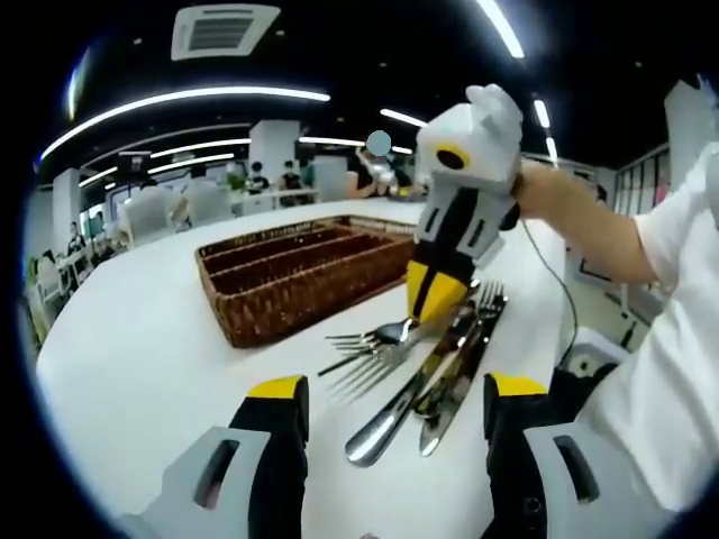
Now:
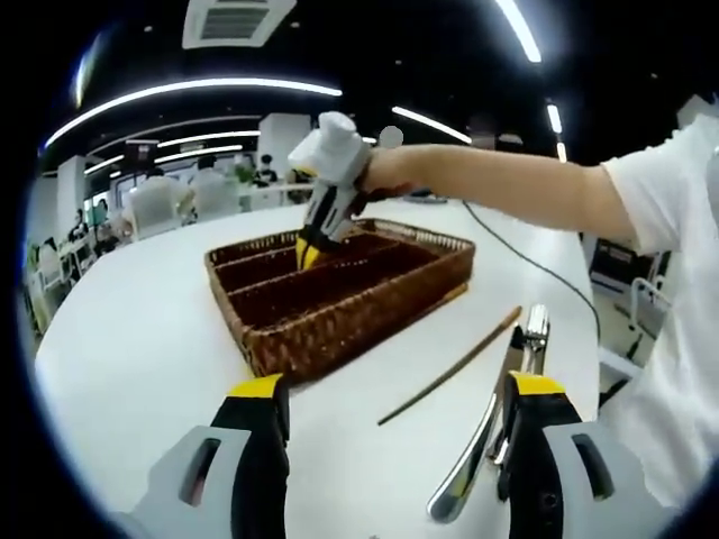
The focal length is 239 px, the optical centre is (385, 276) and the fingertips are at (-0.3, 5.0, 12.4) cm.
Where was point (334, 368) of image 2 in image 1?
[291, 333]
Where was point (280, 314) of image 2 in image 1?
[248, 287]
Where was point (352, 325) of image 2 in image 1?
[305, 295]
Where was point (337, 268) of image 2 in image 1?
[303, 254]
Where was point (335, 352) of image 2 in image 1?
[292, 318]
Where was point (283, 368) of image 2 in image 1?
[248, 330]
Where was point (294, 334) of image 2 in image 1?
[255, 298]
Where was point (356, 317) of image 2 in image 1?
[309, 289]
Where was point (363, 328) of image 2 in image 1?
[316, 299]
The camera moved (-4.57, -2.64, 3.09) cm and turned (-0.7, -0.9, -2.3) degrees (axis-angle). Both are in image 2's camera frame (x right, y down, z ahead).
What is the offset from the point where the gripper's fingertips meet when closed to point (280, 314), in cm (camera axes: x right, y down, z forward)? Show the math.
Same point in image 1: (248, 287)
Lens distortion: too large to triangulate
Estimated depth ≈ 22.5 cm
Right of the camera ≈ -10.8 cm
Down from the camera ≈ 3.9 cm
From the fingertips = (right, down, depth) − fingertips = (-10.8, 3.9, 22.5) − (-0.3, 5.0, 12.4) = (-10.5, -1.1, 10.1) cm
Would the fingertips close on that exact spot? no
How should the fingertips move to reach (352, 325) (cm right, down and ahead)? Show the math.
Same point in image 1: (305, 295)
Lens distortion: too large to triangulate
Estimated depth ≈ 18.8 cm
Right of the camera = (x − centre x) × depth ÷ focal length = (352 − 385) × 18.8 ÷ 239 = -2.6 cm
Down from the camera = (y − centre y) × depth ÷ focal length = (325 − 276) × 18.8 ÷ 239 = 3.9 cm
From the fingertips = (right, down, depth) − fingertips = (-2.6, 3.9, 18.8) − (-0.3, 5.0, 12.4) = (-2.3, -1.1, 6.4) cm
Would the fingertips close on that exact spot? no
